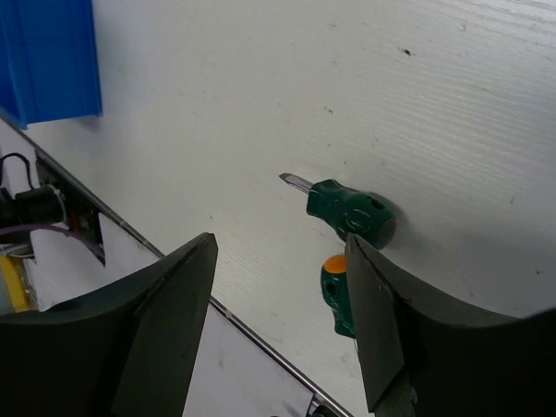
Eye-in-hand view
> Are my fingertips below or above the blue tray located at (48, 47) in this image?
below
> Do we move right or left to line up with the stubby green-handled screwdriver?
right
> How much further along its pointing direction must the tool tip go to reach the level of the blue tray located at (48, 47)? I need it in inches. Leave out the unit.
10.6
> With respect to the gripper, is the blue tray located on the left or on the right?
left
